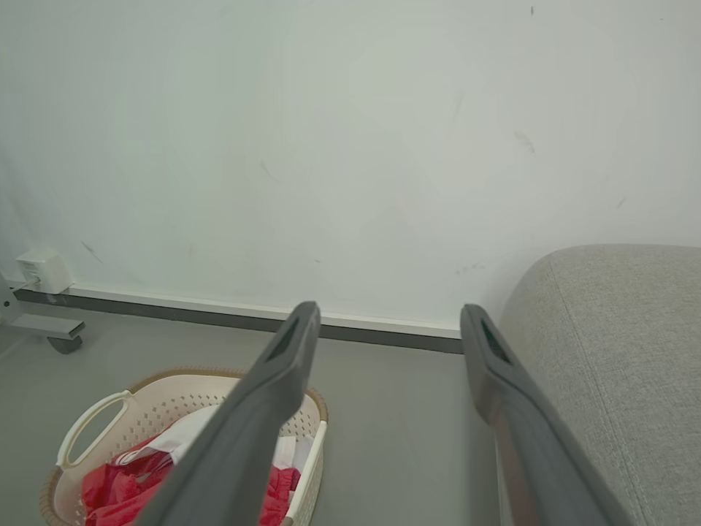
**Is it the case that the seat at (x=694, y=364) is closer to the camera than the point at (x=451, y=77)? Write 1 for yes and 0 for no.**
1

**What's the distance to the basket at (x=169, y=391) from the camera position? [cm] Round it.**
Around 55 cm

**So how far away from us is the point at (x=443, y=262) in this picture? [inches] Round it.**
Around 25 in

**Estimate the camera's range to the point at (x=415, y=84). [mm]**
Around 522 mm

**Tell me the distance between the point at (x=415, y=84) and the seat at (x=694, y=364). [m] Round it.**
Around 0.47 m

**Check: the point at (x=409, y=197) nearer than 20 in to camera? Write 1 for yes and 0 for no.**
0

